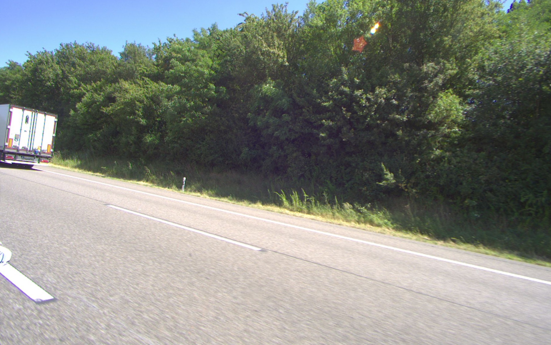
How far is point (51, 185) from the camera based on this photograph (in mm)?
12557

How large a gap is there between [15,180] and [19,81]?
162 feet

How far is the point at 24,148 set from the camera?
18.1 meters

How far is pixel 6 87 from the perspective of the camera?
49.1m

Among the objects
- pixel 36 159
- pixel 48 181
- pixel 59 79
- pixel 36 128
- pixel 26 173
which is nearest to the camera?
pixel 48 181

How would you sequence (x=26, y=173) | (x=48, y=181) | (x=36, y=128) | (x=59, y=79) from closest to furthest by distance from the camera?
1. (x=48, y=181)
2. (x=26, y=173)
3. (x=36, y=128)
4. (x=59, y=79)

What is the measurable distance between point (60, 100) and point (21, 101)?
5.16 m

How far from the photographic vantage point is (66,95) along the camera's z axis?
1594 inches

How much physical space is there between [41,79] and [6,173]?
101 feet

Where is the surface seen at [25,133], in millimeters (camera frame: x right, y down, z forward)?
(-16037, -2895, 18117)

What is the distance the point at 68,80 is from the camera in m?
39.6

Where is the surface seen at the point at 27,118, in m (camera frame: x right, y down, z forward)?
(-15.95, -3.83, 18.15)

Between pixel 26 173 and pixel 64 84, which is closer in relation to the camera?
pixel 26 173

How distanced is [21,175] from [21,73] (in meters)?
49.9

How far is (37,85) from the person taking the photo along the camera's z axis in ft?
129

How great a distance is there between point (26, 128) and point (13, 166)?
5448 mm

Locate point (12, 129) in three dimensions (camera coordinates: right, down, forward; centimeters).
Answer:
(-1634, -300, 1752)

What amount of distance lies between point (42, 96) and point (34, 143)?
1116 inches

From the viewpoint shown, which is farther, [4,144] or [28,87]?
[28,87]

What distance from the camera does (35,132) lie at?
18560 millimetres

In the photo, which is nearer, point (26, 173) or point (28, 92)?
point (26, 173)

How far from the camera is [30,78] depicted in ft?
145

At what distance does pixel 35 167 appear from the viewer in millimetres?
20670
